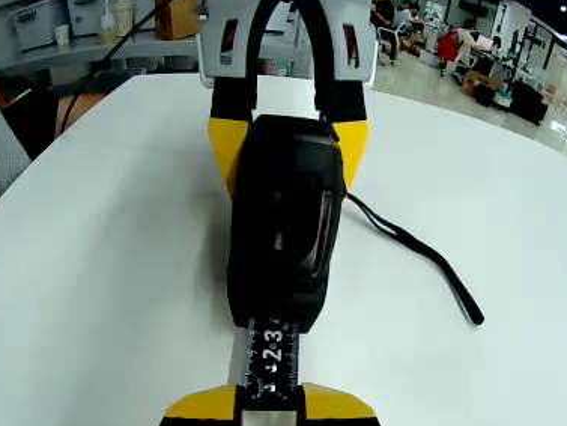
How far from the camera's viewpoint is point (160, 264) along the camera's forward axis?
0.181 m

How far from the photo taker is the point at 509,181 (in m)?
0.334

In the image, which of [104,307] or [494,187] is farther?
[494,187]

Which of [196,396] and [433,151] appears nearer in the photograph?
[196,396]

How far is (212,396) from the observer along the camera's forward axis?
0.086 m

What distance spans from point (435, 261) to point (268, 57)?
3.020 feet

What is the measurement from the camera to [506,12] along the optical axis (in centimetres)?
387.5

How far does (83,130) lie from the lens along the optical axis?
11.98 inches

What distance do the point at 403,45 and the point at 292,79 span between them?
17.718ft

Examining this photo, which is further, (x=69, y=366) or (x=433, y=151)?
(x=433, y=151)

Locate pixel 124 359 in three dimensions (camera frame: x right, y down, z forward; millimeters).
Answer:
(-80, 72, 132)

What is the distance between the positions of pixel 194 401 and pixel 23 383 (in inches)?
4.59

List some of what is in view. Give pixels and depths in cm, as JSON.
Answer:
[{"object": "black tape measure", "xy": [288, 220], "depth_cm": 12.8}]

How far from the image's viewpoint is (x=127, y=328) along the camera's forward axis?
0.145 meters

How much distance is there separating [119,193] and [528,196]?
1.477ft

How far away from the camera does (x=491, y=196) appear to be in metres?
0.296

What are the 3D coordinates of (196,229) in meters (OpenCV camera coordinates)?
(-0.058, 0.011, 0.207)

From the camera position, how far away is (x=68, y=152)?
0.267 metres
